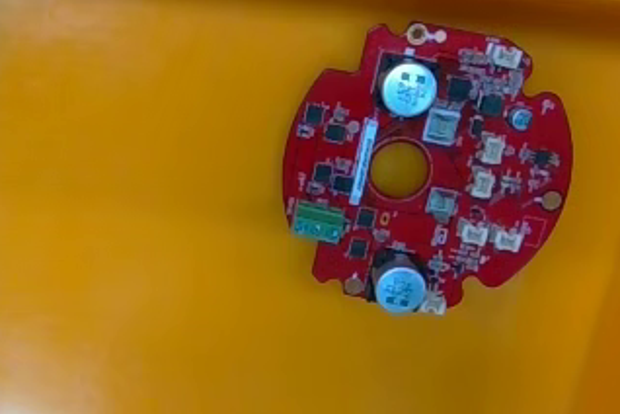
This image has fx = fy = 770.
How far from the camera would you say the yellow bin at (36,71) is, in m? 0.236
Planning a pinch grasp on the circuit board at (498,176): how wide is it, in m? 0.091
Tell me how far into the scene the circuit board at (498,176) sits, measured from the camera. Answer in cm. 24.3
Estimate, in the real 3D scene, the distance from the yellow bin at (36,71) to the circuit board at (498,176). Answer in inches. 5.9
